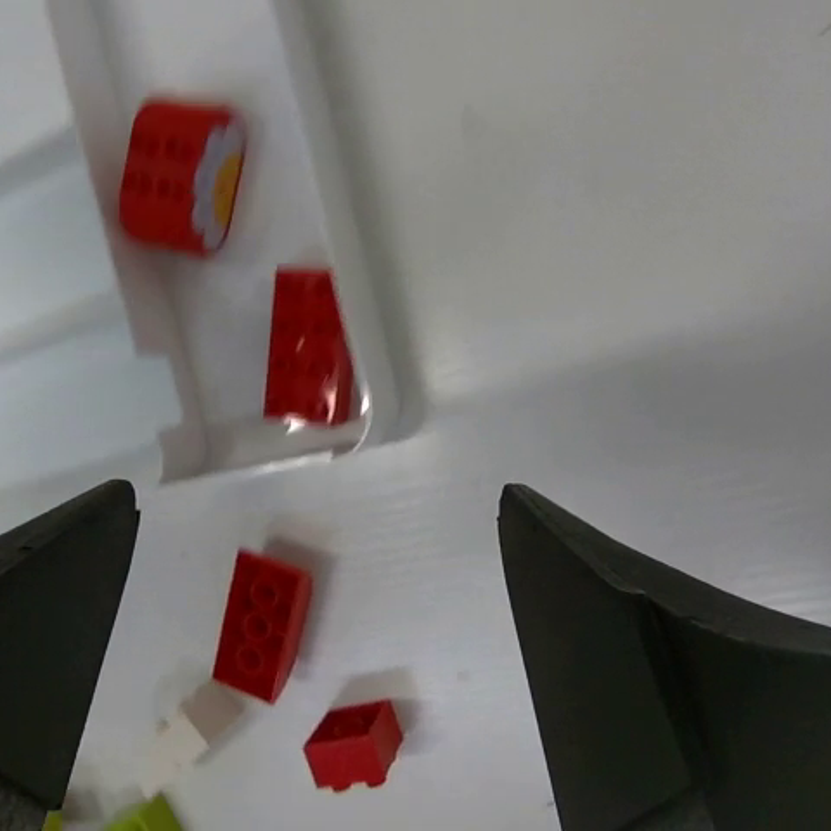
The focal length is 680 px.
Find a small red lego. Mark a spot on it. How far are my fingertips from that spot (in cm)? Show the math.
Where the fingertips would meet: at (314, 498), depth ≈ 14.9 cm
Small red lego: at (354, 743), depth ≈ 27.6 cm
Forward = object depth − fingertip depth = 27.6 − 14.9 = 12.7 cm
Right of the fingertips ≈ 1.1 cm
Down from the fingertips ≈ 11.7 cm
Total distance = √(forward² + right² + down²) = √(12.7² + 1.1² + 11.7²) = 17.3 cm
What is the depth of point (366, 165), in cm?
28.1
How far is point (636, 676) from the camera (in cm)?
8.0
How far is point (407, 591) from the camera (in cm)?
29.3
